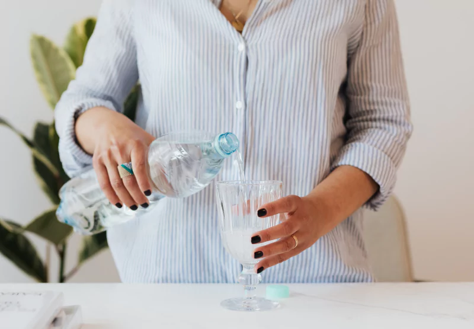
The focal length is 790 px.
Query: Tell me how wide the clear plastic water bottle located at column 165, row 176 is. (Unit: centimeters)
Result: 7.4 centimeters
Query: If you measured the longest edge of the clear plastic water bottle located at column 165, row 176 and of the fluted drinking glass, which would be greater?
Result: the clear plastic water bottle
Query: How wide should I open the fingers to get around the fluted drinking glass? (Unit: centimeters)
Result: 7.2 centimeters
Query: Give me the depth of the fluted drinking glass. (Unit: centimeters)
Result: 96.3 centimeters
